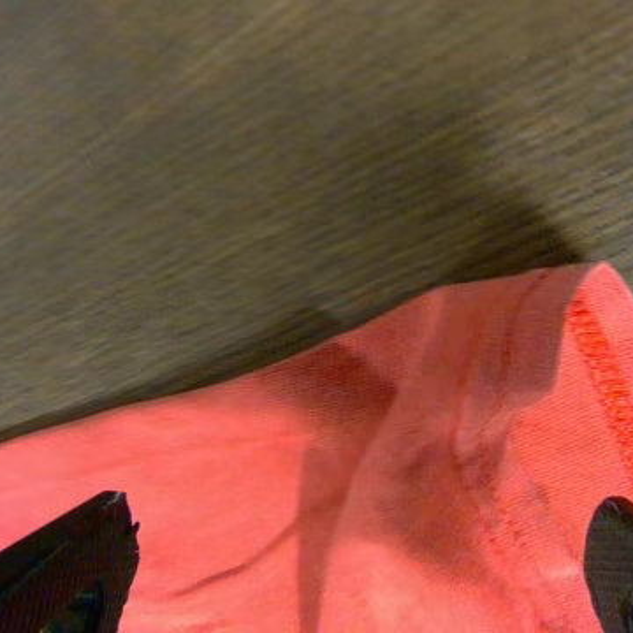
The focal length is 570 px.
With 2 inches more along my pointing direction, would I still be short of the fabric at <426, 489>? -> no
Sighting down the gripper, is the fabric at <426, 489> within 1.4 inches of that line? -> yes
